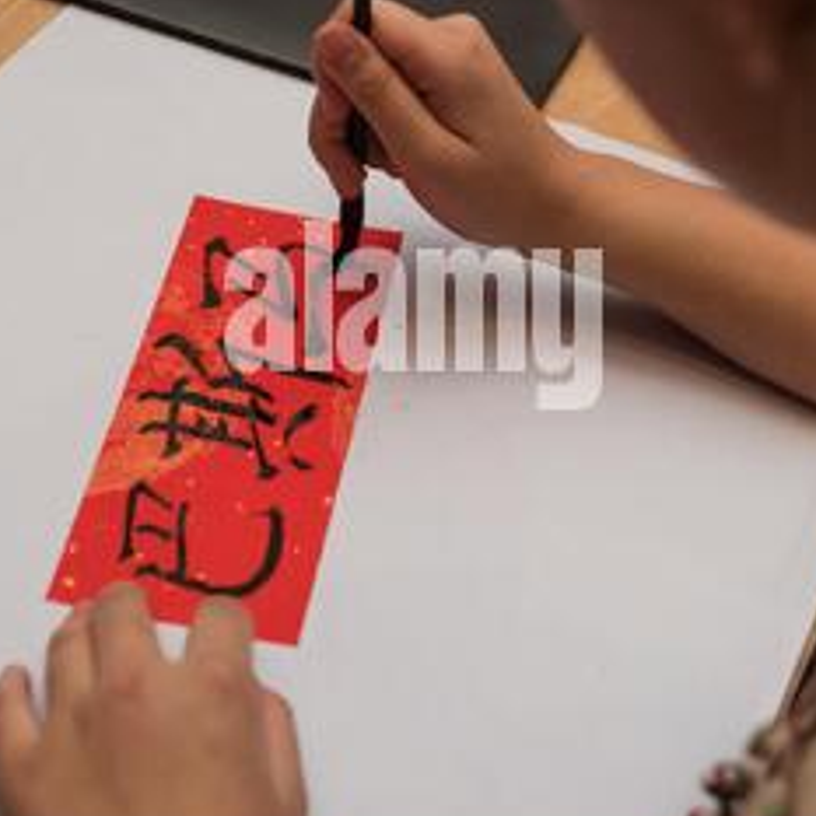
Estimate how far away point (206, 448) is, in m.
0.678
